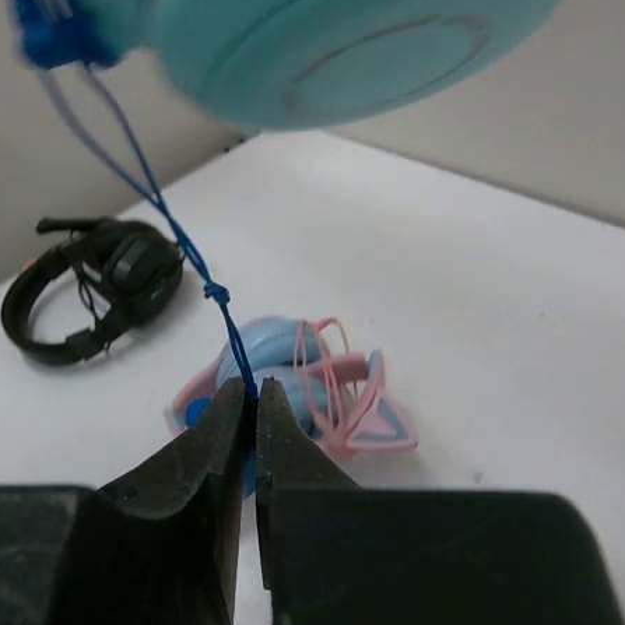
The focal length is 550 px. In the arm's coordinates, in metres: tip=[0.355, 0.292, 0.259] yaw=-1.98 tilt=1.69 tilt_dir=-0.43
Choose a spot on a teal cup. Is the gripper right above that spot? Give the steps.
Teal cup: pixel (361, 34)
Going straight down, the gripper lands at: (253, 393)
Gap right in the image: about 0.035 m
Gap up in the image: about -0.014 m (measured parallel to the ground, though from here the point appears above the landing spot)
Image right, in the arm's axes = (cos(yaw), sin(yaw)) = (cos(-1.98), sin(-1.98)) = (-0.398, -0.917)
Image up, in the arm's axes = (-sin(yaw), cos(yaw)) = (0.917, -0.398)
Move = gap right * image right + gap up * image up = 0.035 * (-0.398, -0.917) + (-0.014) * (0.917, -0.398) = (-0.027, -0.027) m
Goal = tip + move = (0.355, 0.292) + (-0.027, -0.027) = (0.328, 0.265) m
Length of the move = sqrt((-0.027)^2 + (-0.027)^2) = 0.038 m
Lined up (within 0.02 m)? 0.038 >= 0.02, so no
